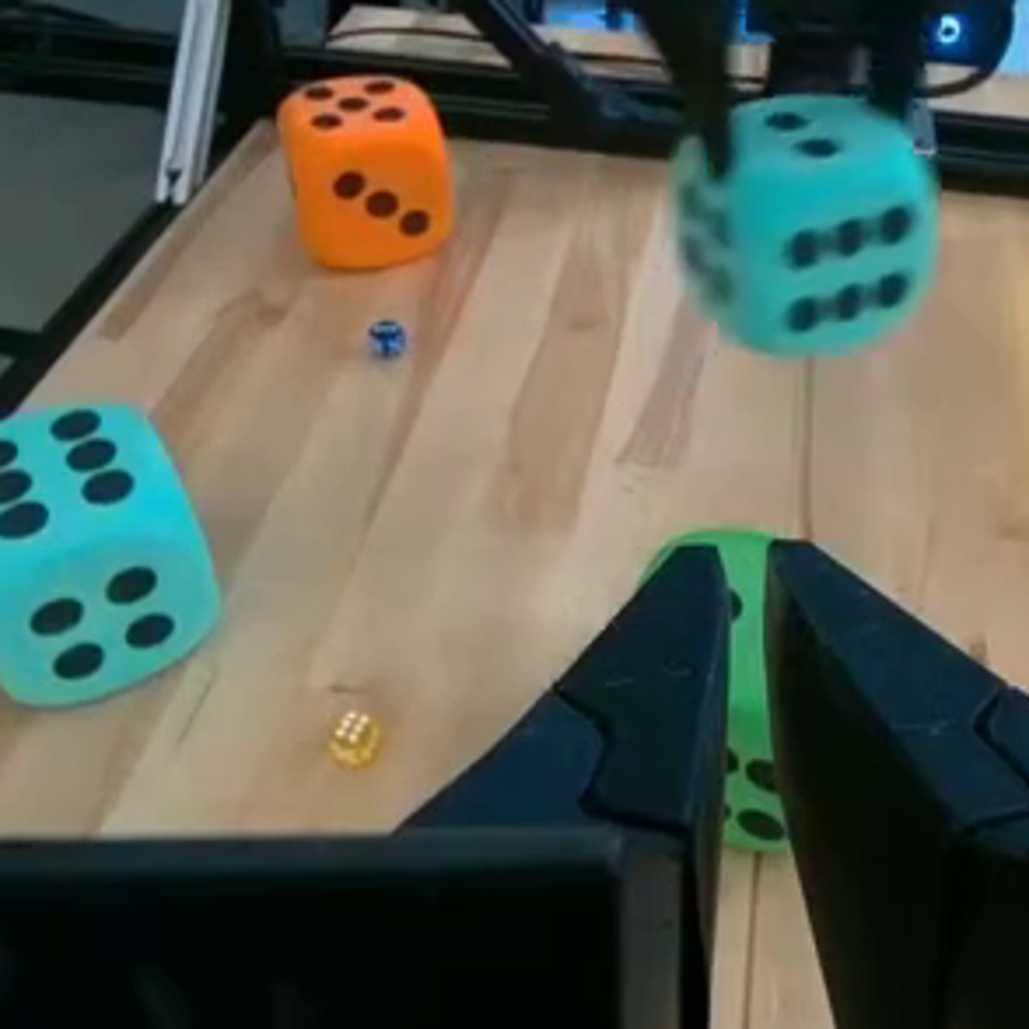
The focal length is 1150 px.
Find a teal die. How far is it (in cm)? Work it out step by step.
Position in the image: (68, 530)
Opposite edges: (16, 419), (129, 683)
Apparent size = √((129 - 16)² + (683 - 419)²) = 287 px
Actual size ≈ 10.4 cm
Depth = focal length · actual size / apparent size = 1150 · 10.4 / 287 = 41.7 cm
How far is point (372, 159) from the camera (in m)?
0.591
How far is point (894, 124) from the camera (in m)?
0.444
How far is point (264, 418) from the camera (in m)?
0.540
